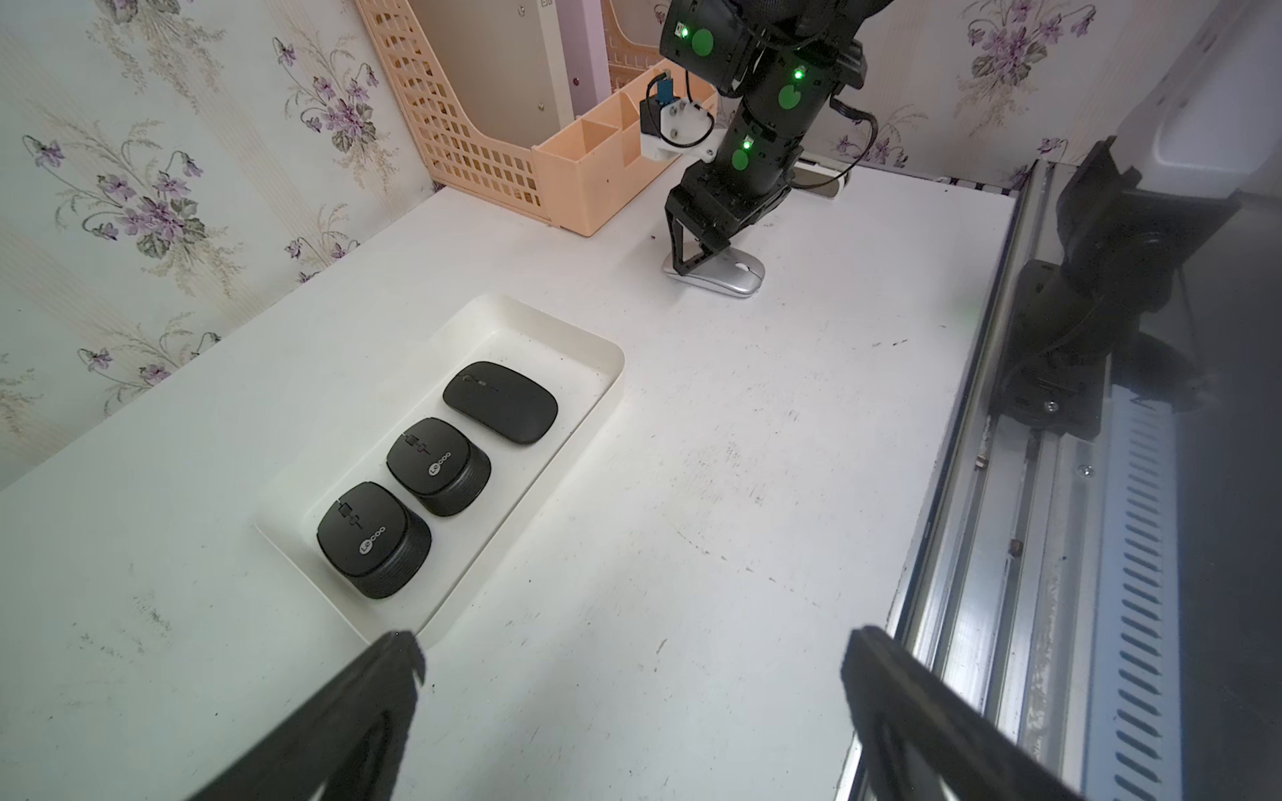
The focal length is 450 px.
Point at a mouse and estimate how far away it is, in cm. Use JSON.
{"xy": [491, 393], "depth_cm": 40.1}
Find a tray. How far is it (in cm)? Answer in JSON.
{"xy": [505, 332], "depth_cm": 47.7}
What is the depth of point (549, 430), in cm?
40.1
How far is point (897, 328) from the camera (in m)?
0.435
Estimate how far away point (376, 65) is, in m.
0.572
